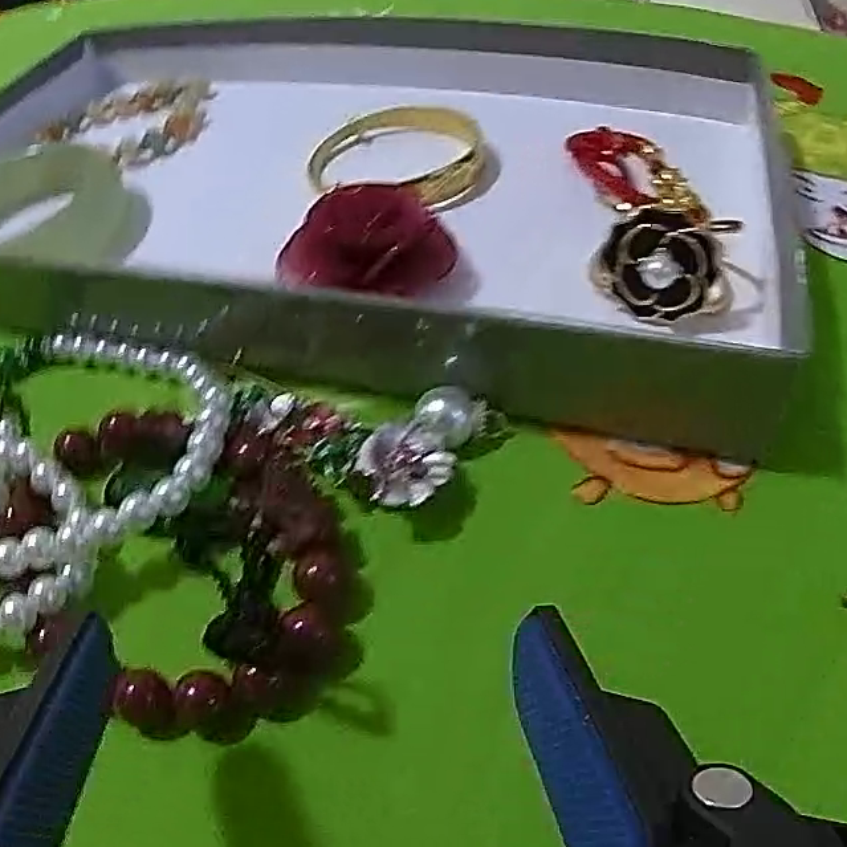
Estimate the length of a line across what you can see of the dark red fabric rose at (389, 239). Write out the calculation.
Actual span ≈ 4.4 cm
Endpoints: (297, 229), (458, 248)
Apparent span = √((458 - 297)² + (248 - 229)²) = 162 px
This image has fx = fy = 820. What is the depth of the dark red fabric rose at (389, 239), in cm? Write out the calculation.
Distance = focal length × actual span / apparent span = 820 × 4.4 / 162 = 22.3 cm
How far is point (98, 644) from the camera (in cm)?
10.9
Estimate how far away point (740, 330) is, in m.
0.189
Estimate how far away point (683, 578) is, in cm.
15.0
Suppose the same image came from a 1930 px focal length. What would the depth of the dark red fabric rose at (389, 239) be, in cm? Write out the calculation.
Distance = focal length × actual span / apparent span = 1930 × 4.4 / 162 = 52.4 cm
